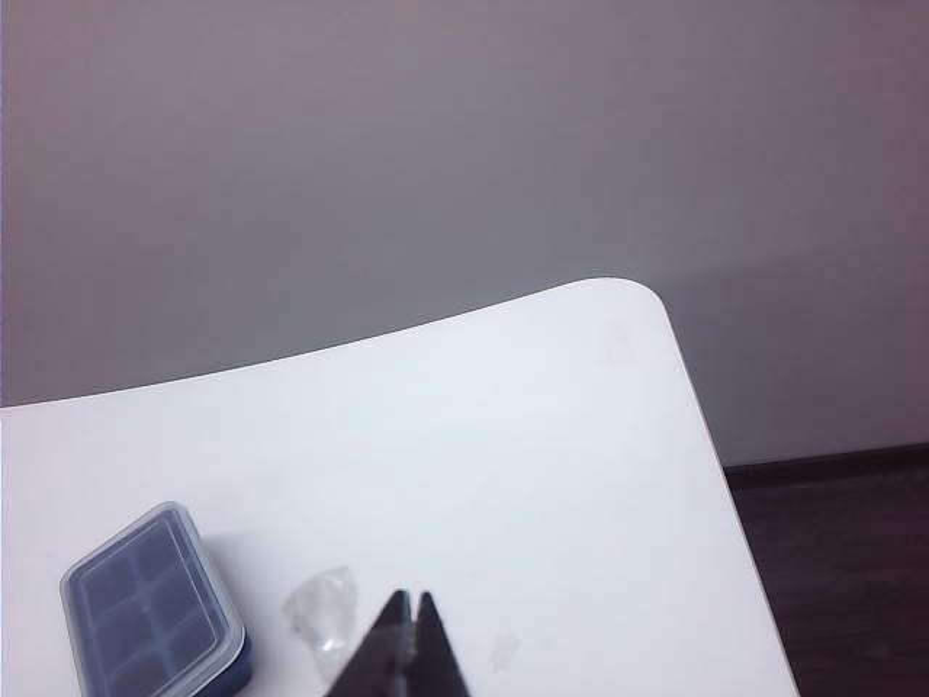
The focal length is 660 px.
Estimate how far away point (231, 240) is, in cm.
76.5
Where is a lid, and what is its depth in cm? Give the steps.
Location: (156, 628)
Opposite edges: (73, 650), (218, 579)
Apparent size = sqrt((218 - 73)^2 + (650 - 579)^2) = 161 px
True size ≈ 7.7 cm
Distance from the camera = focal length * true size / apparent size = 660 * 7.7 / 161 = 31.6 cm
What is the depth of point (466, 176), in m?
0.725
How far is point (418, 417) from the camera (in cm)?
42.7
